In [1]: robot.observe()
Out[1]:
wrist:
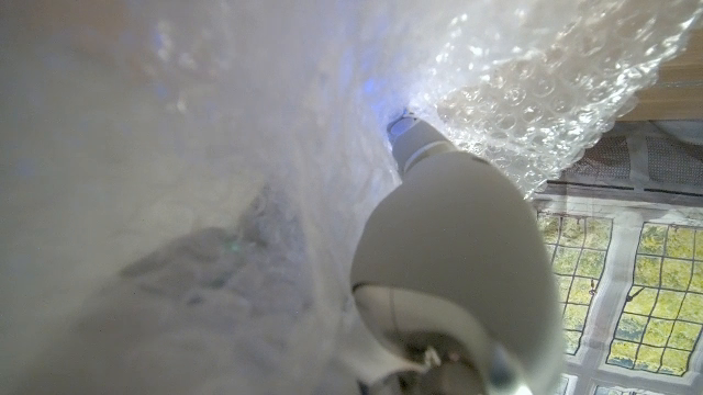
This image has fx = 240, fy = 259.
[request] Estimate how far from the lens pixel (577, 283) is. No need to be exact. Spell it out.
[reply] Fifty-nine centimetres
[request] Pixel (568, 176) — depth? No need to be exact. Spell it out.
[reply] Fifty-eight centimetres
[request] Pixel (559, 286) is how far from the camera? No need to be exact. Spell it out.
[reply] Sixty centimetres
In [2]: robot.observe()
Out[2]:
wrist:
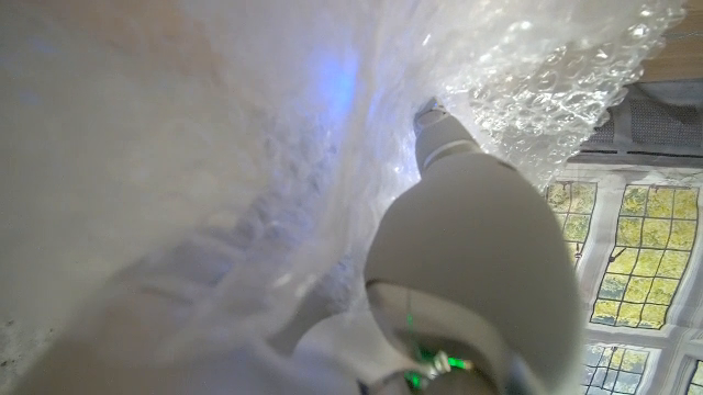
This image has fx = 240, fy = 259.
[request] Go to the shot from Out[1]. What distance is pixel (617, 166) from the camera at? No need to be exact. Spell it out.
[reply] Fifty-six centimetres
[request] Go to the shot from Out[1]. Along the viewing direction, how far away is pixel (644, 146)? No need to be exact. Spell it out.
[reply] Fifty-six centimetres
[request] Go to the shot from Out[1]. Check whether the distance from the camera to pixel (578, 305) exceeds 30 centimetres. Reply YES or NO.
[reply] YES
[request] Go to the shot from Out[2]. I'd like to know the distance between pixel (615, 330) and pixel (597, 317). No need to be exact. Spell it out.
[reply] Six centimetres
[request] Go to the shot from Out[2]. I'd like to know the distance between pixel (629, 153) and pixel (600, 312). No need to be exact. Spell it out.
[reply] Thirty-eight centimetres
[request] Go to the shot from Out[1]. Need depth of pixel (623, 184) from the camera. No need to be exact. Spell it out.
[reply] Fifty-six centimetres
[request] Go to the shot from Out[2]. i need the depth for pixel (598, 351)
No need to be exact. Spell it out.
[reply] Sixty-seven centimetres
